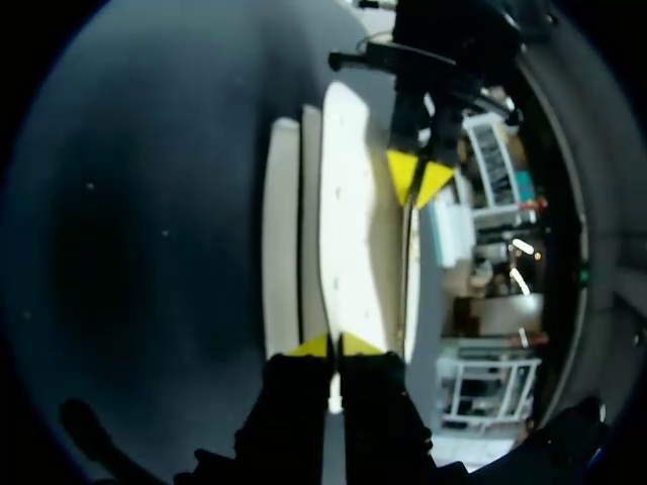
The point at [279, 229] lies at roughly 14.0 cm from the camera.
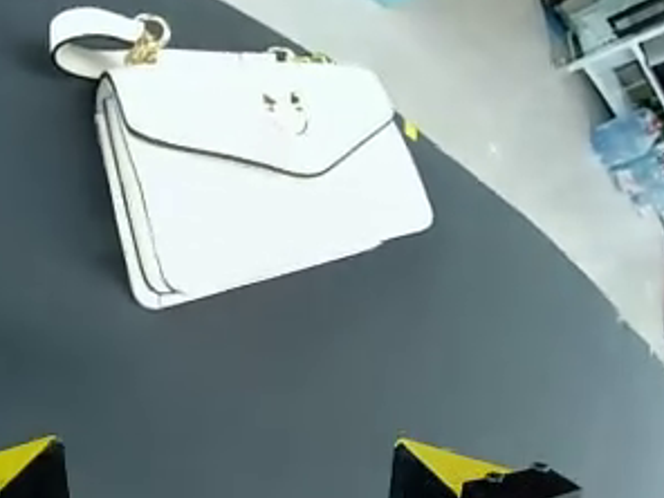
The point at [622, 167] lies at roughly 299.2 cm from the camera.
